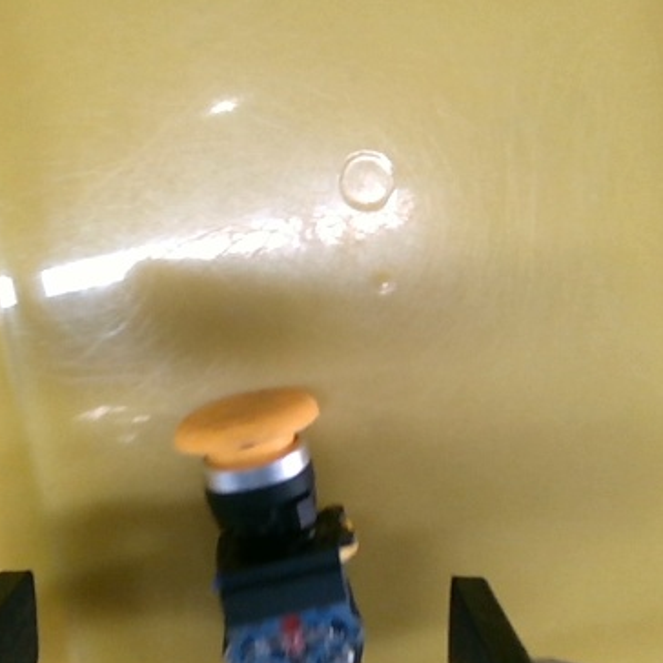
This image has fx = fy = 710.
lens-to-yellow tray at pixel [572, 316] distance: 21.0 centimeters
horizontal and vertical gripper correction for the yellow-capped button at pixel [244, 430]: left 0.3 centimeters, then up 3.2 centimeters
sideways alignment to the yellow tray at pixel [572, 316]: right 9.4 centimeters
